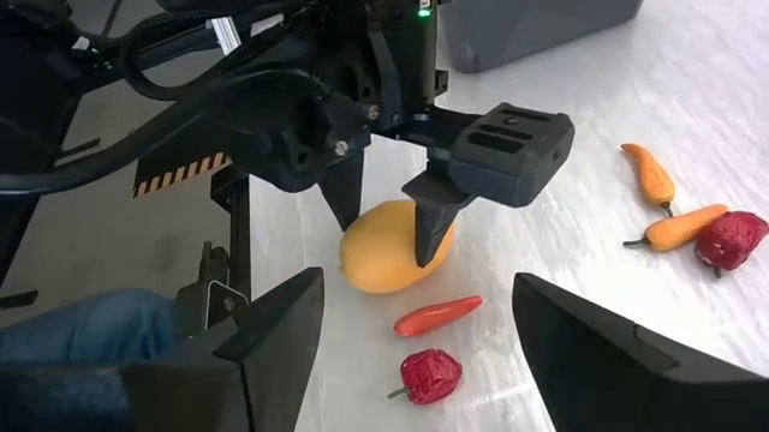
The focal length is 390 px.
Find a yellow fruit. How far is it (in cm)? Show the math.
Pixel: (380, 268)
Edge pixels: (374, 207), (416, 280)
Size in the image = sqrt((416 - 374)**2 + (280 - 207)**2) = 84 px
Physical size ~ 5.4 cm
Depth = focal length * physical size / size in the image = 390 * 5.4 / 84 = 25.1 cm
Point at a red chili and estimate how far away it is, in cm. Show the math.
Pixel: (430, 370)
Edge pixels: (417, 404), (439, 349)
Size in the image = sqrt((439 - 417)**2 + (404 - 349)**2) = 59 px
Physical size ~ 3.3 cm
Depth = focal length * physical size / size in the image = 390 * 3.3 / 59 = 21.8 cm
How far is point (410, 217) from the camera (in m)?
0.249
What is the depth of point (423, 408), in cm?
23.1
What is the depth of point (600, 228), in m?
0.262
